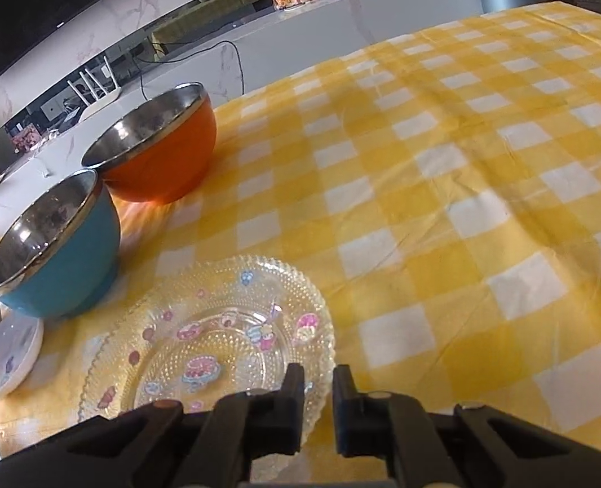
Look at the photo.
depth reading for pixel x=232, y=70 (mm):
1399
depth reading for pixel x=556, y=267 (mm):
170
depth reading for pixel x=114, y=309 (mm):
279
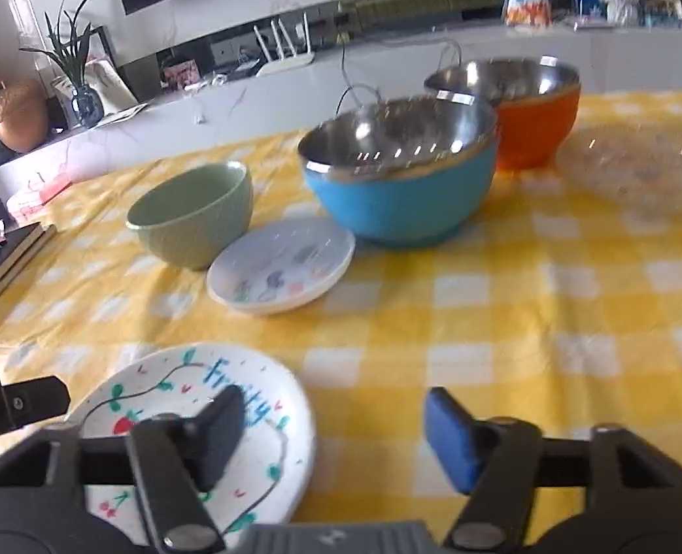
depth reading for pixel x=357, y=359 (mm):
240
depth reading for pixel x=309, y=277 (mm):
303
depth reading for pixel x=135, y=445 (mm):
80
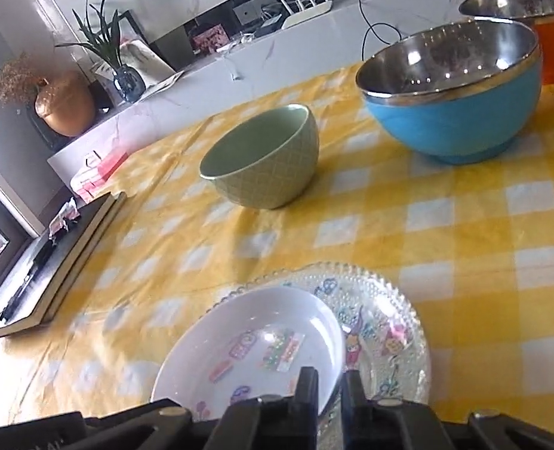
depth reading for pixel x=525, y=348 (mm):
164
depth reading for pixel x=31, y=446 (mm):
95
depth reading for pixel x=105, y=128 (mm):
2046
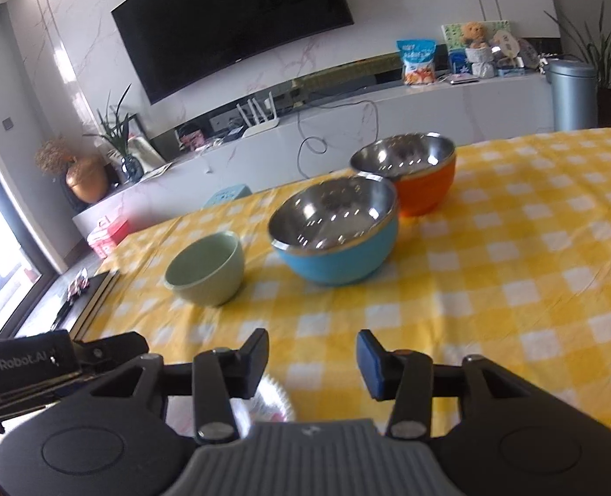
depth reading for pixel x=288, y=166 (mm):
1600
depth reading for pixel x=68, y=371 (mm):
108
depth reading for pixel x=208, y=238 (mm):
387
